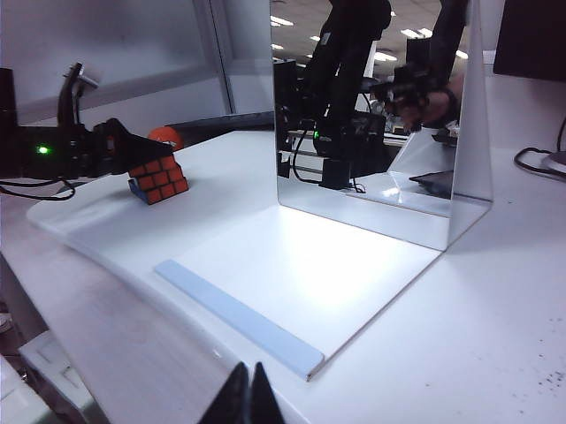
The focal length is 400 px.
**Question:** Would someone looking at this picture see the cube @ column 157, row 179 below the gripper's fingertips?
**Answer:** no

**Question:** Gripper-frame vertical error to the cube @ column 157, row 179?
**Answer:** down 5.9 inches

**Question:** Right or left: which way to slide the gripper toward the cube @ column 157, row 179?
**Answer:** left

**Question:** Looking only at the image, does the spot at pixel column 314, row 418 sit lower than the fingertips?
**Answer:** yes

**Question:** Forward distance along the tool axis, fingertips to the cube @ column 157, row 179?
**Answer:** 15.1 inches

